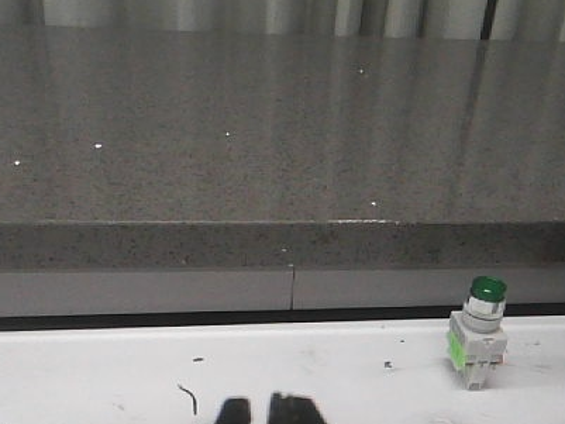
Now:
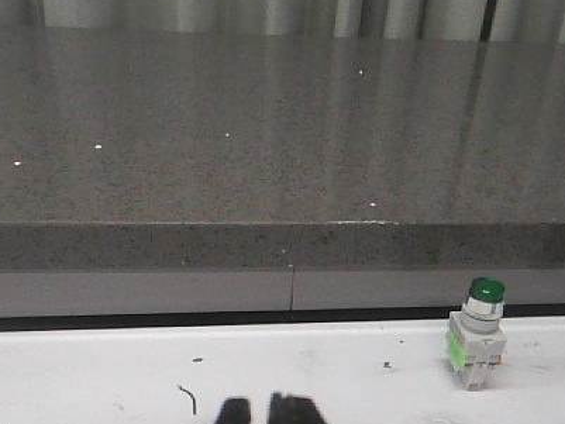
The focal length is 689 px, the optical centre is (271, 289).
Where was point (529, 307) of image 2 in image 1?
[530, 306]
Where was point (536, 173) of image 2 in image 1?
[537, 172]
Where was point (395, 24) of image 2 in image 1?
[395, 23]
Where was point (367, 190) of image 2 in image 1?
[367, 189]
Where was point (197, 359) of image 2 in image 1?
[198, 359]
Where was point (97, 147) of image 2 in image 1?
[97, 146]
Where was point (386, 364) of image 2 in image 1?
[387, 363]
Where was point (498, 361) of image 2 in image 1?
[499, 360]
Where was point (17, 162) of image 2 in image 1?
[17, 161]
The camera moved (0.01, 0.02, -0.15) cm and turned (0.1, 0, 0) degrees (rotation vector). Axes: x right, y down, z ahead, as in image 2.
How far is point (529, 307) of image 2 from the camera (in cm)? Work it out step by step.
Same point in image 1: (530, 306)
Lens distortion: small
Corrected for the turn = (530, 306) rotated by (-0.1, 0, 0) degrees = (530, 307)
Shift in x = 530 - 529 = 1 px, too small to triangulate
Depth by eye ≈ 60.6 cm
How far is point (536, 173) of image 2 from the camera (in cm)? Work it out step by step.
Same point in image 1: (537, 172)
Lens distortion: small
Corrected for the turn = (537, 172) rotated by (-0.1, 0, 0) degrees = (537, 173)
Shift in x = 537 - 536 = 1 px, too small to triangulate
Depth by eye ≈ 62.9 cm
